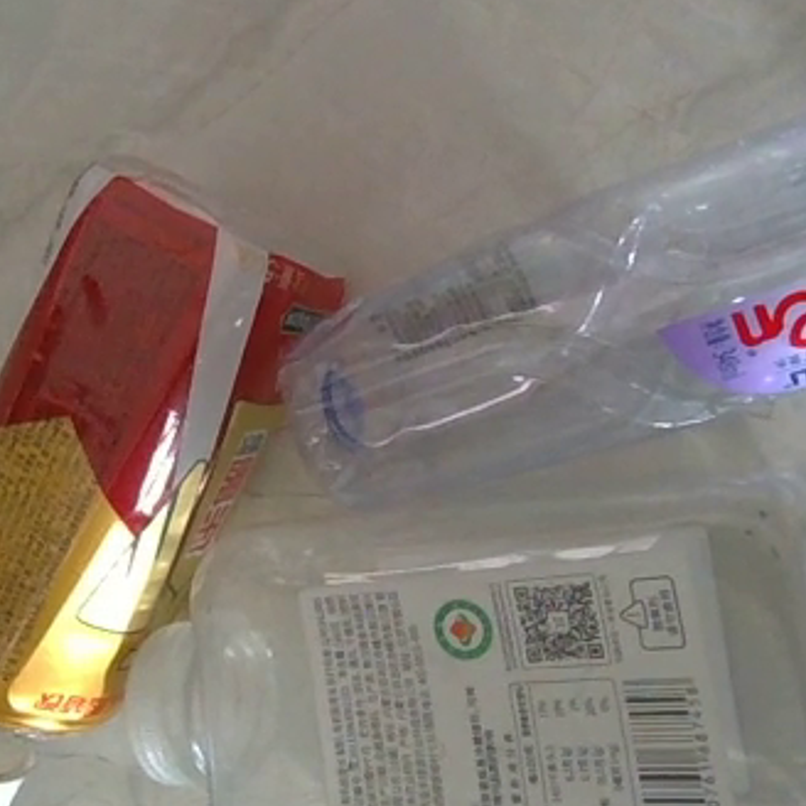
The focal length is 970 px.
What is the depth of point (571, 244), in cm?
20.4
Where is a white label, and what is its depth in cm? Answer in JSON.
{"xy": [529, 718], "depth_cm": 19.2}
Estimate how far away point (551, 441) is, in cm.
21.1
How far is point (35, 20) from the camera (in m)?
0.333
